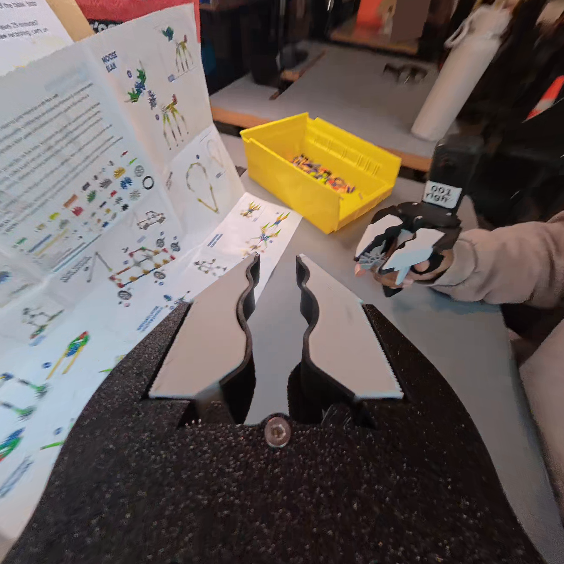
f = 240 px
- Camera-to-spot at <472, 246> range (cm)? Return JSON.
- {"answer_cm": 36.0}
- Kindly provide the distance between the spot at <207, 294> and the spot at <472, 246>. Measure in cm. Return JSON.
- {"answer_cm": 41.8}
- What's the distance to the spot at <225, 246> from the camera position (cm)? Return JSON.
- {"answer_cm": 44.9}
